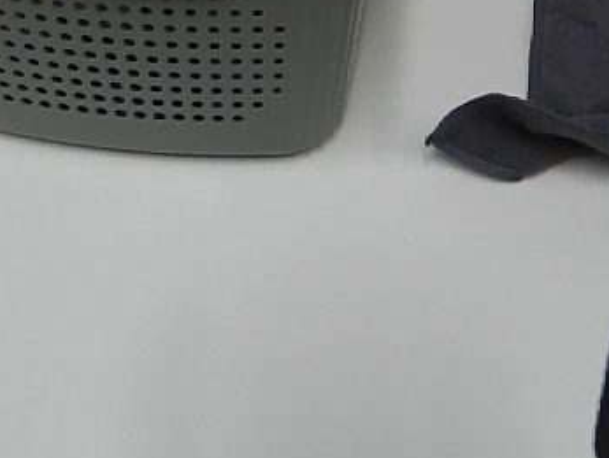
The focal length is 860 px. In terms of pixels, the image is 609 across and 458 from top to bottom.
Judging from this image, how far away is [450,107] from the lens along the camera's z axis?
0.510 metres

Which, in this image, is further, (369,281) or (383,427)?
(369,281)

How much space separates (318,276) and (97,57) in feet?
0.501

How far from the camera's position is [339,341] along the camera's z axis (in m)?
0.411

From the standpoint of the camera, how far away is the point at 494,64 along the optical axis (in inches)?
21.07

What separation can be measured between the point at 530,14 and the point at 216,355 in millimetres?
318

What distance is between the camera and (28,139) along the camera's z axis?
48.1 centimetres

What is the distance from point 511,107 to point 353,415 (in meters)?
0.189

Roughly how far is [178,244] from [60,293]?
0.206 ft

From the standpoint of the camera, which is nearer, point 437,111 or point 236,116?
point 236,116

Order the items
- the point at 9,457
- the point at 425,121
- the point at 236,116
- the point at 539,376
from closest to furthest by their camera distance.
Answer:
the point at 9,457 → the point at 539,376 → the point at 236,116 → the point at 425,121

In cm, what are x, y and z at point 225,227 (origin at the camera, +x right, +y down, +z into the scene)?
(-4.1, -0.1, 44.9)

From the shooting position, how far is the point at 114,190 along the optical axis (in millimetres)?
462

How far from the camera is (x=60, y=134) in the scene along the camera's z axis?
46.6 cm

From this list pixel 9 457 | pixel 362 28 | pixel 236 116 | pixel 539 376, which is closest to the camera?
pixel 9 457

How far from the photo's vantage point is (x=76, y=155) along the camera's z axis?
476mm

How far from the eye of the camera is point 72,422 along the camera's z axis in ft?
1.251

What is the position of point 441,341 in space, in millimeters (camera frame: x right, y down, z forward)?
(64, 52, 414)

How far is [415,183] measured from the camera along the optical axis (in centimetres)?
47.3

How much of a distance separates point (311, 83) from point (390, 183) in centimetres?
7.7

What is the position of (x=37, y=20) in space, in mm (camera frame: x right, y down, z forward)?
(-125, -98, 395)

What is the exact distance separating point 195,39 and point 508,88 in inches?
8.40

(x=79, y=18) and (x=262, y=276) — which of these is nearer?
(x=79, y=18)
